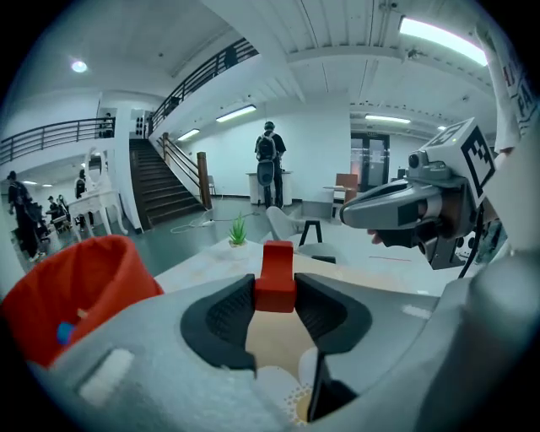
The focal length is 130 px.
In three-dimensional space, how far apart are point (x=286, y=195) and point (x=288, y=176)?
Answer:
around 1.3 feet
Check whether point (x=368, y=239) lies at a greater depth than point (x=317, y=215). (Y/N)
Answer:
N
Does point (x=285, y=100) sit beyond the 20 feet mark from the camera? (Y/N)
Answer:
N
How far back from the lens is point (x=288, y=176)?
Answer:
around 8.9 feet
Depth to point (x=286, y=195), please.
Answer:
around 9.2 feet
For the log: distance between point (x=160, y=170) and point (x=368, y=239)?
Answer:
around 16.8 feet
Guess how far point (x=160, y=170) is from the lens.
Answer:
around 9.3 feet
